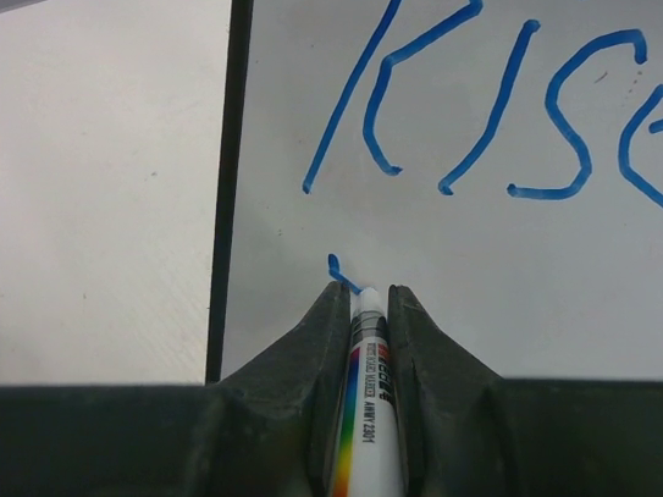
> How far is the short blue stroke at 336,268 from where the picture was taken?
(a) 33.6 centimetres
(b) 10.1 centimetres
(c) 61.4 centimetres
(d) 18.4 centimetres
d
> The board at 597,304 vs the white marker at 373,402: is the first one nearer the camera?
(a) Yes
(b) No
b
> Any idea how far the board at 597,304 is from the surface at 652,176?
(a) 9.6 centimetres
(b) 2.8 centimetres
(c) 17.8 centimetres
(d) 5.2 centimetres
d
> distance from camera to the surface at 628,141?
(a) 29.2 centimetres
(b) 15.7 centimetres
(c) 54.3 centimetres
(d) 8.4 centimetres
b
> Camera-to-surface at 374,221 range?
(a) 9.3 centimetres
(b) 17.4 centimetres
(c) 2.7 centimetres
(d) 5.0 centimetres
b
> Please verify whether the lens is less than 30 centimetres from the surface at 652,176.
(a) Yes
(b) No
a
> quick q: the surface at 523,224 farther from cam than the surface at 116,108?
(a) No
(b) Yes
a
> depth from camera for the surface at 415,60
(a) 9.9 centimetres
(b) 6.7 centimetres
(c) 22.0 centimetres
(d) 14.7 centimetres
d
